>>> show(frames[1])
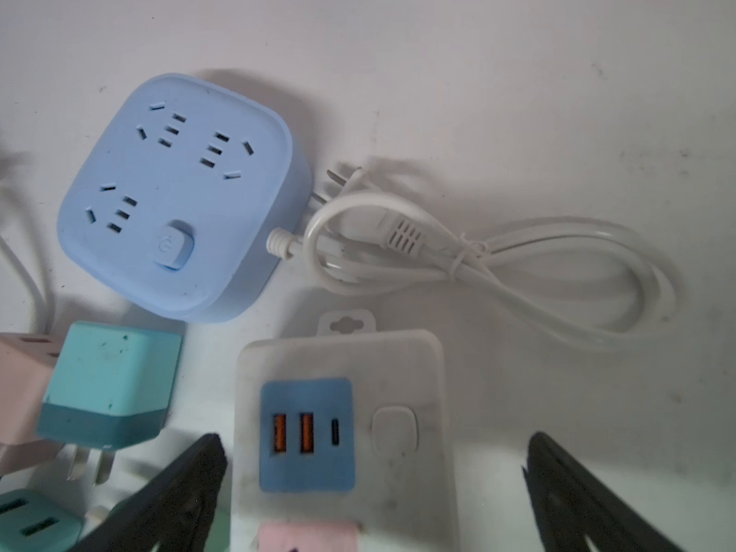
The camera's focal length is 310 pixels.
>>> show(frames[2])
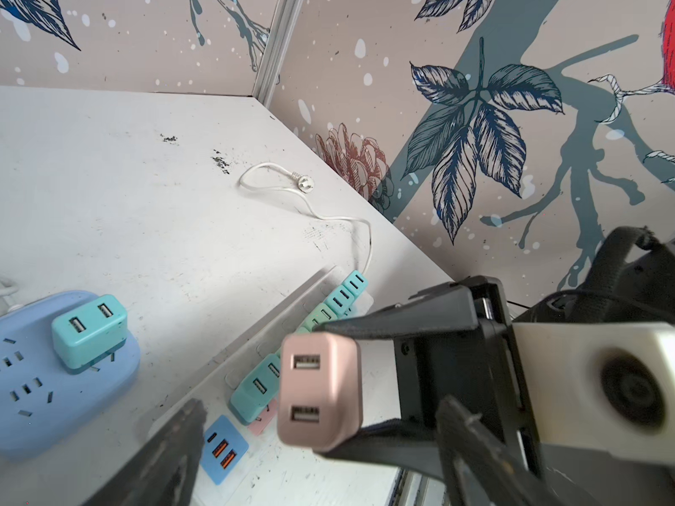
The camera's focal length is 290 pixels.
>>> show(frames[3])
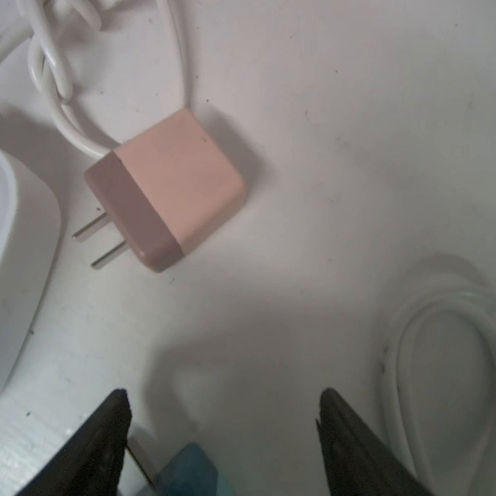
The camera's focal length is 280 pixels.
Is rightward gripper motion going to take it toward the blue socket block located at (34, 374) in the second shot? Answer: No.
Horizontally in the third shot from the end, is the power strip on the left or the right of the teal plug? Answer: right
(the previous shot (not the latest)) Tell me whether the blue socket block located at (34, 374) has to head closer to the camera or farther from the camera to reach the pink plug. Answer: closer
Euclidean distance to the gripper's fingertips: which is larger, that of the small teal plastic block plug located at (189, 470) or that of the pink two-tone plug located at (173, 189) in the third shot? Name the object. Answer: pink two-tone plug
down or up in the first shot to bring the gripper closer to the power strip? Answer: down
